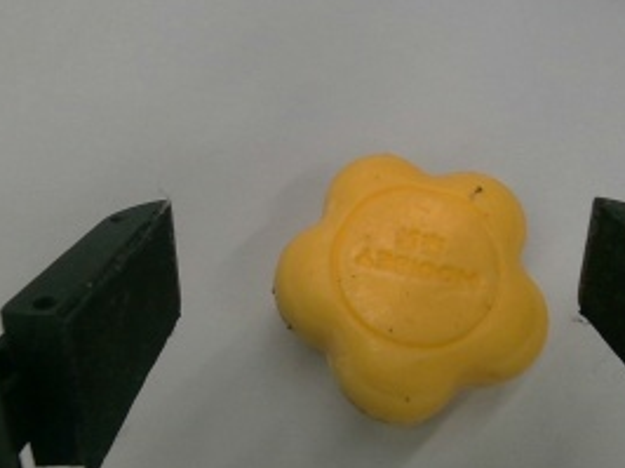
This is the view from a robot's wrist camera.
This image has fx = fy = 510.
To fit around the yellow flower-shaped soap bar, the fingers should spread 2.4 inches.
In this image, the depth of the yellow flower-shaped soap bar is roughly 4.5 inches.
